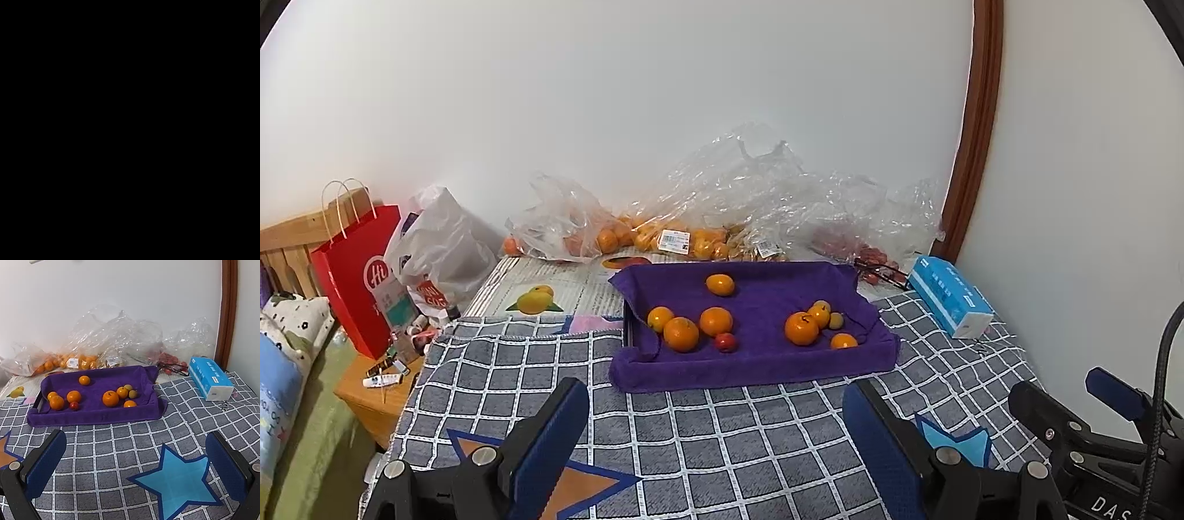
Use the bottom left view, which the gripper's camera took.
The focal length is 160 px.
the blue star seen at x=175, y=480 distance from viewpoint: 25.7 centimetres
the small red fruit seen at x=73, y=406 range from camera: 41.6 centimetres
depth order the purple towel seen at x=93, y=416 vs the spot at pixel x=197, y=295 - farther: the spot at pixel x=197, y=295
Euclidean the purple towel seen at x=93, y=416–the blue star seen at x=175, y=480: 22.9 centimetres
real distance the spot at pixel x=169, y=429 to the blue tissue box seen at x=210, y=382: 17.2 centimetres
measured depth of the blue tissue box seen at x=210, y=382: 40.2 centimetres
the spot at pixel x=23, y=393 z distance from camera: 50.4 centimetres
